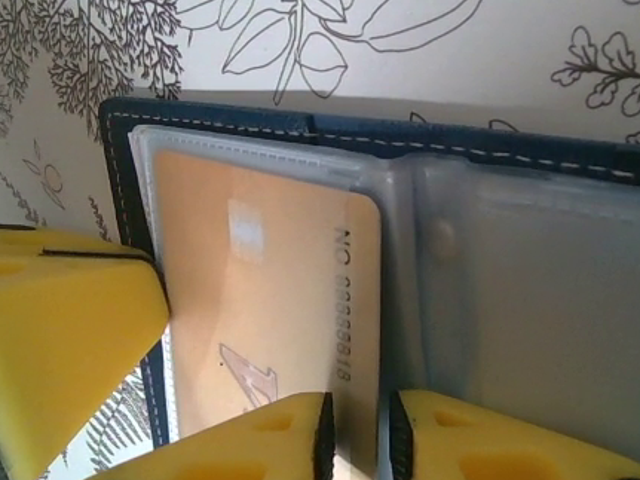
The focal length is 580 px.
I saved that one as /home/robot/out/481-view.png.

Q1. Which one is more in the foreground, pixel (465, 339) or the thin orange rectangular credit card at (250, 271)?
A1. Pixel (465, 339).

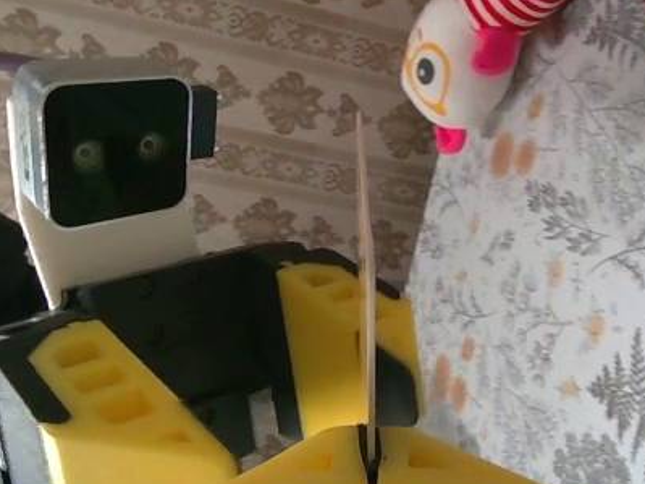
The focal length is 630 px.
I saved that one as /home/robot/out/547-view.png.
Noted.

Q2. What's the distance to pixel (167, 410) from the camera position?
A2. 134 millimetres.

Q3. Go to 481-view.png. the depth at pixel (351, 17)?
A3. 82 millimetres.

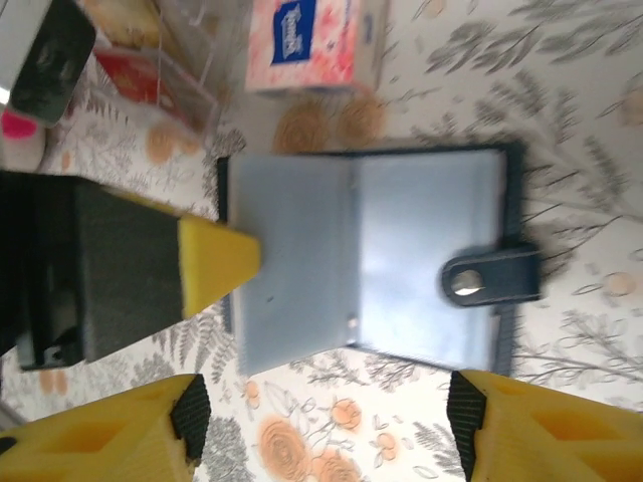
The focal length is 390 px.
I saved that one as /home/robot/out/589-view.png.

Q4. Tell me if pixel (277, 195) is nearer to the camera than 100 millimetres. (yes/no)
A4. No.

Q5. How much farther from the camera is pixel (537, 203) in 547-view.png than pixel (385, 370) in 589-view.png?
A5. 243 millimetres.

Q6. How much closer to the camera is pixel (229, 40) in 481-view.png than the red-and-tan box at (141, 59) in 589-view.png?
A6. 148 millimetres.

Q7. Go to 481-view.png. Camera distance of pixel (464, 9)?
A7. 72 millimetres.

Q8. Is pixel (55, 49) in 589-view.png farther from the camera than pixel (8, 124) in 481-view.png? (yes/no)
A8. No.

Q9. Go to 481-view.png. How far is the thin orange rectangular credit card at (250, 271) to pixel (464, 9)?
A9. 58 millimetres.

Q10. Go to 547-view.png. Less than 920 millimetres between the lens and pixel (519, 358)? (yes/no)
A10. Yes.

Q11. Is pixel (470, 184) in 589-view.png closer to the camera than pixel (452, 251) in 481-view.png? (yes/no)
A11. No.

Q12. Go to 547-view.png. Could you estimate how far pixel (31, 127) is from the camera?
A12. 166 millimetres.

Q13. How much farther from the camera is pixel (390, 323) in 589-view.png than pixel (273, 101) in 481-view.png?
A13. 102 millimetres.

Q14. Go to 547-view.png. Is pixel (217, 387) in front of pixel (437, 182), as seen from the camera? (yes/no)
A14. Yes.

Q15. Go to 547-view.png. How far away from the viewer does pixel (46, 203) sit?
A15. 173 millimetres.

